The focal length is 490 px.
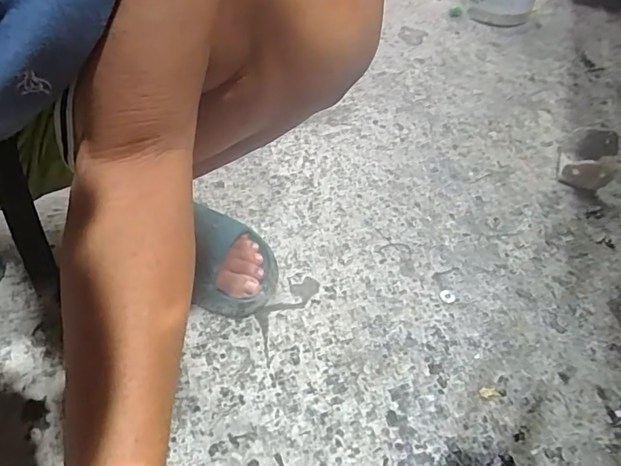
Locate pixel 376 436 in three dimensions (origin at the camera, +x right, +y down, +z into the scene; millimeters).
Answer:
(64, 202, 511)

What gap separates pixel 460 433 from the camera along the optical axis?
1.707 feet

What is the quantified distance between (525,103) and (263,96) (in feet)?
3.089

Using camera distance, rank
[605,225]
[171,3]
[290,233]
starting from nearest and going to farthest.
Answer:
[171,3] < [290,233] < [605,225]

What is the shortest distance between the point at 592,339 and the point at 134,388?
0.585 metres

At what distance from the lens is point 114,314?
25.0cm

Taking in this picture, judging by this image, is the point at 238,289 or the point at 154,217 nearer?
the point at 154,217

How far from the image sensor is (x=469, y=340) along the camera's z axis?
23.74 inches

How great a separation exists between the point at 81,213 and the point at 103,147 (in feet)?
0.133

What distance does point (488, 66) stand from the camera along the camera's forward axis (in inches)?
45.56

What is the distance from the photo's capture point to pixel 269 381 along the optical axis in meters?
0.537

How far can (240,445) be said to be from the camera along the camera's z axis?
1.592ft

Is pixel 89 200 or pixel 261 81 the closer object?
pixel 89 200

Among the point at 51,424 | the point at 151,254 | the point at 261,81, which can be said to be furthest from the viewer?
the point at 51,424

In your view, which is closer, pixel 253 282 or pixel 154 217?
pixel 154 217

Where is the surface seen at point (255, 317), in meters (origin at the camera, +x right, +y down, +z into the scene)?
(-0.065, 0.098, 0.583)

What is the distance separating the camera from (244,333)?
56.8 cm

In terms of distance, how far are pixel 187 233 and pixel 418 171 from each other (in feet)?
1.958

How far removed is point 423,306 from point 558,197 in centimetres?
38.6

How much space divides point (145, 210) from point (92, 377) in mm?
92

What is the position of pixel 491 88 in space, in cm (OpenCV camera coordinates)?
(38.9, -31.4, 107.9)

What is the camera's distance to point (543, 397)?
561mm

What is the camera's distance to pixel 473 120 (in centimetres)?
96.6
